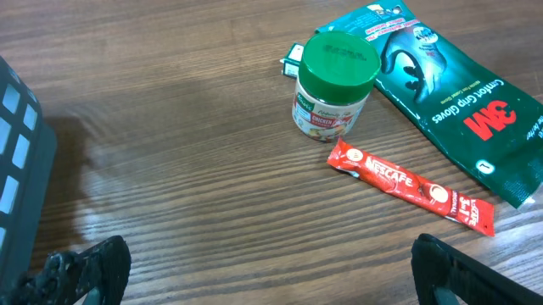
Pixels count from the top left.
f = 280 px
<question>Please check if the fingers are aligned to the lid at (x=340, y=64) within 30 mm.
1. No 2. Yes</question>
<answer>1</answer>
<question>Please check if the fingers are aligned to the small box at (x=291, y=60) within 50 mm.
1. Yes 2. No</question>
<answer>1</answer>
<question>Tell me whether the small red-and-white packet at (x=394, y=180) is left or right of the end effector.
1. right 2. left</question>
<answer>1</answer>
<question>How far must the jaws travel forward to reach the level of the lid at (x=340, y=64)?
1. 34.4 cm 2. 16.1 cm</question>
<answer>2</answer>
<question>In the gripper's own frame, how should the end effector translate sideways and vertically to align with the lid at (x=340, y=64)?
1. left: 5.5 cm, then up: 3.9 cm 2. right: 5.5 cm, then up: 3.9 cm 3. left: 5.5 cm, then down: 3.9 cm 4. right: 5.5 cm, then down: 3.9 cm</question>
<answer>2</answer>
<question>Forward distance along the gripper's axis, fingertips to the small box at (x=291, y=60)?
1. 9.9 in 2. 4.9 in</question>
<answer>1</answer>
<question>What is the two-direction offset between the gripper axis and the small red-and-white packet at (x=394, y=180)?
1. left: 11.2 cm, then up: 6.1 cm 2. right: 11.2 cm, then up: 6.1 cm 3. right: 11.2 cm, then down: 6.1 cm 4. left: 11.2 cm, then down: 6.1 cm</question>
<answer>3</answer>
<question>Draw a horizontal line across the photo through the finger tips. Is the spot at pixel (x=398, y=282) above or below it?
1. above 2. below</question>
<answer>2</answer>
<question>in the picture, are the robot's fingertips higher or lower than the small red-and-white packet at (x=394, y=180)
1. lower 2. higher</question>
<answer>1</answer>
